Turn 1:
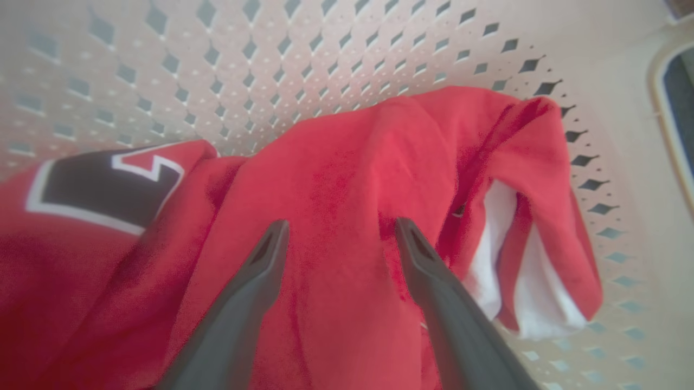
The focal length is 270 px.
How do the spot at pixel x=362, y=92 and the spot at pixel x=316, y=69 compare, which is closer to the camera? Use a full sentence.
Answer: In the comparison between the spot at pixel x=362, y=92 and the spot at pixel x=316, y=69, the closer to the camera is the spot at pixel x=316, y=69.
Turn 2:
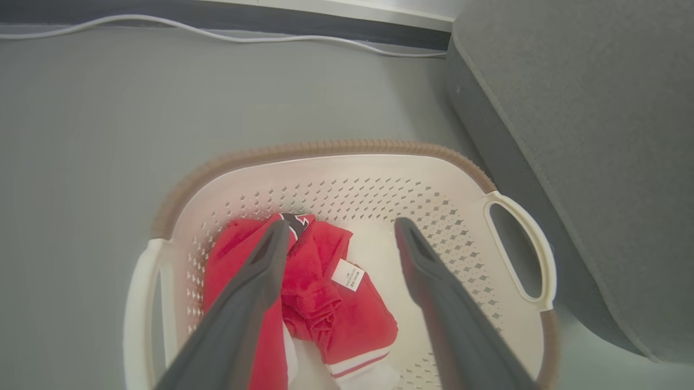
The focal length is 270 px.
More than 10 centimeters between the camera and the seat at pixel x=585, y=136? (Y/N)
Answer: Y
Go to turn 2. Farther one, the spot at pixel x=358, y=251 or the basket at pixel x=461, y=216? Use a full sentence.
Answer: Comparing how far the spot at pixel x=358, y=251 and the basket at pixel x=461, y=216 are from the camera, the farther is the spot at pixel x=358, y=251.
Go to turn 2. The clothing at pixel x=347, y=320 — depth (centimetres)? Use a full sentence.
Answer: The clothing at pixel x=347, y=320 appears at a camera distance of 25.0 centimeters.
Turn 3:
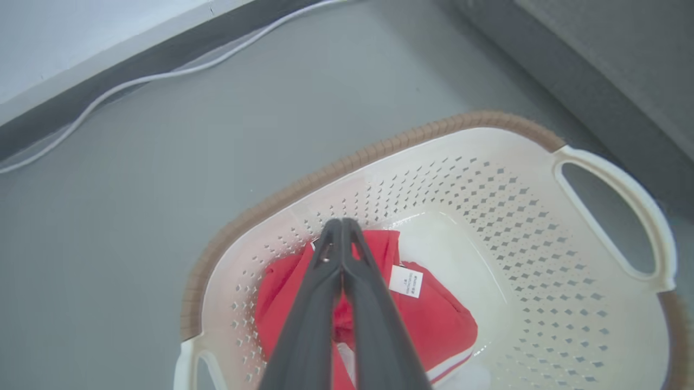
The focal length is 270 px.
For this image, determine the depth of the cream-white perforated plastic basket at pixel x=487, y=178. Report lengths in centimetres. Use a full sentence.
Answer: From the lens, the cream-white perforated plastic basket at pixel x=487, y=178 is about 24.7 centimeters away.
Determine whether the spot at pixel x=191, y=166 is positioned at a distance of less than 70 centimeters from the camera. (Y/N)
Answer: Y
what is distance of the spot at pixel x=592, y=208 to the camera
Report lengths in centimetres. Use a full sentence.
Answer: Relative to the camera, the spot at pixel x=592, y=208 sits at a depth of 33.2 centimeters.
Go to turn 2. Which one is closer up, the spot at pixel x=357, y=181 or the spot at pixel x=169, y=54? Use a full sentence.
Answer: Comparing the spot at pixel x=357, y=181 with the spot at pixel x=169, y=54, the nearer to the camera is the spot at pixel x=357, y=181.
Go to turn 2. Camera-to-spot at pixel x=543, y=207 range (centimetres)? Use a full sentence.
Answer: Along the camera's viewing axis, the spot at pixel x=543, y=207 is 34.2 centimeters out.
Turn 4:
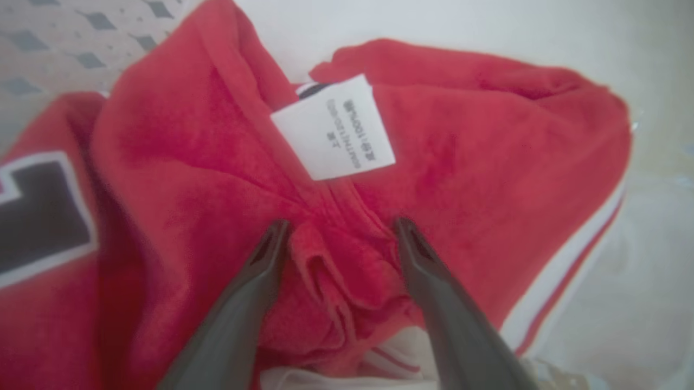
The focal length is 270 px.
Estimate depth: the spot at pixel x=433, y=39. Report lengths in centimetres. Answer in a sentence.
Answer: The camera's distance to the spot at pixel x=433, y=39 comes out to 12.1 centimeters.
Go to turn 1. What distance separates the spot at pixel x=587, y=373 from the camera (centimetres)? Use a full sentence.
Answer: Relative to the camera, the spot at pixel x=587, y=373 sits at a depth of 11.6 centimeters.
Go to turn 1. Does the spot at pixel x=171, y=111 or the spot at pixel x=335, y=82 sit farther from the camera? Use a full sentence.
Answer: Out of the spot at pixel x=171, y=111 and the spot at pixel x=335, y=82, the one further from the camera is the spot at pixel x=335, y=82.
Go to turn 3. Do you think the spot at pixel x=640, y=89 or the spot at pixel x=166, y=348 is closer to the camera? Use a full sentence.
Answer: Comparing the spot at pixel x=640, y=89 with the spot at pixel x=166, y=348, the nearer to the camera is the spot at pixel x=640, y=89.
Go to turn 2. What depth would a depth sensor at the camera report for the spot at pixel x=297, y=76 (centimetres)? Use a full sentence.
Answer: The distance from the camera to the spot at pixel x=297, y=76 is 45.7 centimeters.
